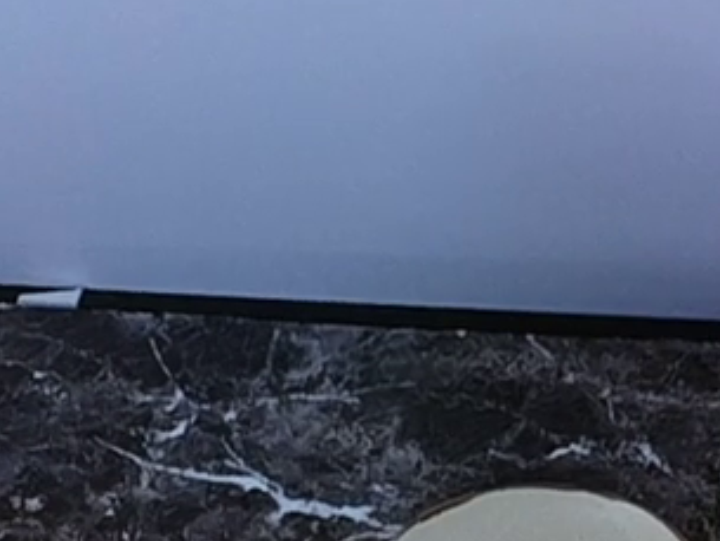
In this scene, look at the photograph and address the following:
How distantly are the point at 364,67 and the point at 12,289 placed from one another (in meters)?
0.370

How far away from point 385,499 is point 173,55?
0.296 m

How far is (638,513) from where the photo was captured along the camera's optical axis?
409mm

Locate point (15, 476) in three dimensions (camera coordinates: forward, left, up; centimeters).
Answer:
(50.4, 23.6, -13.5)

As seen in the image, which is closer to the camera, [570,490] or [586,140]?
[570,490]

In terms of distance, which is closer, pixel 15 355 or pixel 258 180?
pixel 258 180

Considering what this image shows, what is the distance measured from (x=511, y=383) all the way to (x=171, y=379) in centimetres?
23.2

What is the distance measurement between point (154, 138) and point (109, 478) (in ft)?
0.732

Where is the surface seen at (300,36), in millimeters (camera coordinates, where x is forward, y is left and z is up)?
(457, 36, 135)

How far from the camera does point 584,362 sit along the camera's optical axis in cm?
51.7

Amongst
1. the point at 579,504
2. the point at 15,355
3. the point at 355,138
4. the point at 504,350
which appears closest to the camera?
the point at 579,504

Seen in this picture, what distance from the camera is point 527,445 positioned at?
47.9 centimetres

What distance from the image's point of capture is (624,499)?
41.5 centimetres

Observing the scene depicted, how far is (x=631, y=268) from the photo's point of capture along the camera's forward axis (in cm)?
53.3

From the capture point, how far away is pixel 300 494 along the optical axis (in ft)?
1.553

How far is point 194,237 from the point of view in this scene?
0.585 m

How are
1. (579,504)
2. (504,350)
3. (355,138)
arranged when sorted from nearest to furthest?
1. (579,504)
2. (355,138)
3. (504,350)

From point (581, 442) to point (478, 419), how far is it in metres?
0.067

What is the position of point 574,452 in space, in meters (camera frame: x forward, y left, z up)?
(0.469, -0.129, -0.110)

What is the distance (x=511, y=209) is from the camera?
20.37 inches

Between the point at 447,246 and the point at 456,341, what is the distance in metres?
0.065

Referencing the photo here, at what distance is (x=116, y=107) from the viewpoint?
1.681 ft

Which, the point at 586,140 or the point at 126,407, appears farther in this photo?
the point at 126,407
